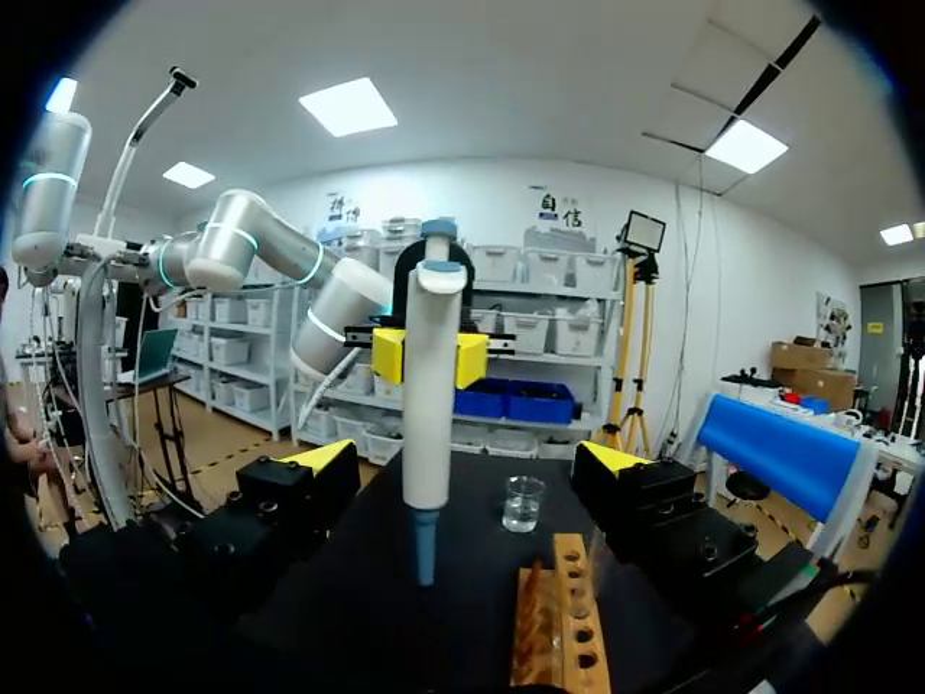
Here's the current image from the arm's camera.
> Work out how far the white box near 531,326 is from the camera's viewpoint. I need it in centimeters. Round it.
Approximately 176 centimeters.
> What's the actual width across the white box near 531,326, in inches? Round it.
9 inches wide.
